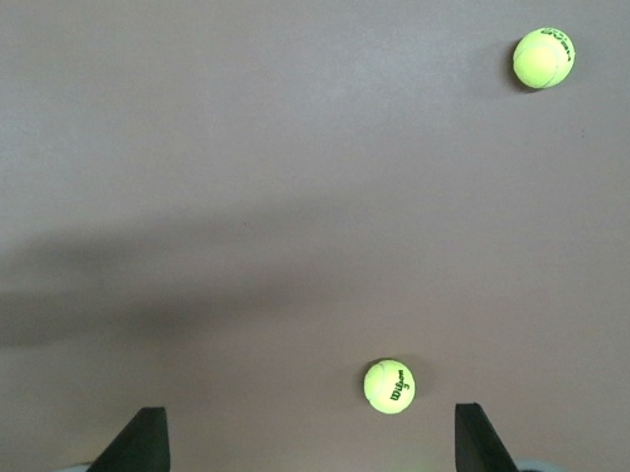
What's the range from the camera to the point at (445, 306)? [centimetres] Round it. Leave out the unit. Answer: 66
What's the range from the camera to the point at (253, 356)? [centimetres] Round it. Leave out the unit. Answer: 68
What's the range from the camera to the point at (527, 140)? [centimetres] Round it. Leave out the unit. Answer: 60
